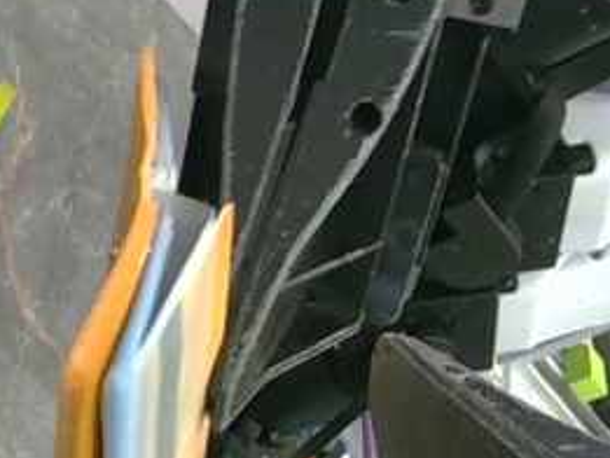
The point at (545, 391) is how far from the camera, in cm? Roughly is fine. 92
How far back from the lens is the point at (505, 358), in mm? 479
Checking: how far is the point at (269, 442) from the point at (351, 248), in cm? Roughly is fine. 26
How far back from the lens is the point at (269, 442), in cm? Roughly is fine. 51
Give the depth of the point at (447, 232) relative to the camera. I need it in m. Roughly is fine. 0.39
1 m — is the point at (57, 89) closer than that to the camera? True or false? true
